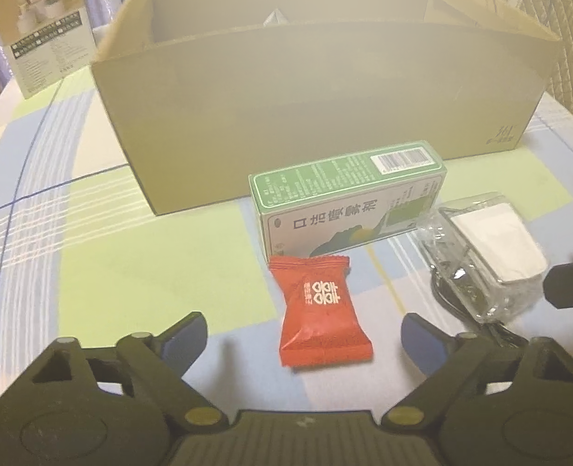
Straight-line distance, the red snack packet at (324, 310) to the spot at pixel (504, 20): 31 centimetres.
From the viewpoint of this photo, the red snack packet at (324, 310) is 17 centimetres away.
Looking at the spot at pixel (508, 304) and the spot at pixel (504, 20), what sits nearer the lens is the spot at pixel (508, 304).
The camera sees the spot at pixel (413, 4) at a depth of 34 centimetres.
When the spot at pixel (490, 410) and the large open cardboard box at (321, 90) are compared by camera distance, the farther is the large open cardboard box at (321, 90).
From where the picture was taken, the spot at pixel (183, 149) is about 20 centimetres away.
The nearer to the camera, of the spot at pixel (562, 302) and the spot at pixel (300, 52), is the spot at pixel (562, 302).
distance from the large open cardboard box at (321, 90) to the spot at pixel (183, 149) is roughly 9 centimetres
